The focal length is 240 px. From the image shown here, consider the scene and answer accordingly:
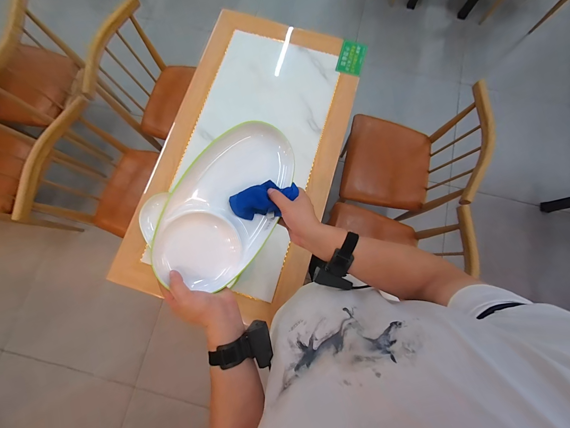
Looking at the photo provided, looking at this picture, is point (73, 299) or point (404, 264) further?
point (73, 299)

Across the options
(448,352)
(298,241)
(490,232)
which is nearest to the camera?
(448,352)

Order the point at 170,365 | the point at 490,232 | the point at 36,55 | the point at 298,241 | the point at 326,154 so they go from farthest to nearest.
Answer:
1. the point at 490,232
2. the point at 170,365
3. the point at 36,55
4. the point at 326,154
5. the point at 298,241

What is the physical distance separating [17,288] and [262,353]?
1.731 metres

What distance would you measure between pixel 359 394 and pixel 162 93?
1400mm

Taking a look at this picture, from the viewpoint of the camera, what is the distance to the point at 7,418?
117.2cm

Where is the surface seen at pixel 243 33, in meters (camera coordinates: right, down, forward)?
(-0.158, -0.693, 0.933)

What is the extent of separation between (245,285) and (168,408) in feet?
3.924

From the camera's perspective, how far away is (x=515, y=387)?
181 millimetres

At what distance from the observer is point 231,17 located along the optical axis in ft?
3.162

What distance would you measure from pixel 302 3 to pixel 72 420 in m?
3.263

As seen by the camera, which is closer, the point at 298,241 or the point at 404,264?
the point at 404,264

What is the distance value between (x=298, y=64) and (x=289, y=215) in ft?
2.405

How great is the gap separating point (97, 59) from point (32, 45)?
39.3 centimetres

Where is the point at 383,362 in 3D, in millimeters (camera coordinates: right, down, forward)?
(100, 150, 245)

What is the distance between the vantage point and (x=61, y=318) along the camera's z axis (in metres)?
1.388

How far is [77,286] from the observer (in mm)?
1461

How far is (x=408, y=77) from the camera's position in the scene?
68.93 inches

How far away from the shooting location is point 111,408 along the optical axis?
1.304 metres

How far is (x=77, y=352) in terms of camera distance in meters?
1.365

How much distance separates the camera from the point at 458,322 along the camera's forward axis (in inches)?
9.89

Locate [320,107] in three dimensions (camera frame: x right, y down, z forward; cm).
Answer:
(13.5, -39.9, 91.1)

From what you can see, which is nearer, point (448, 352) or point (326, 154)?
point (448, 352)
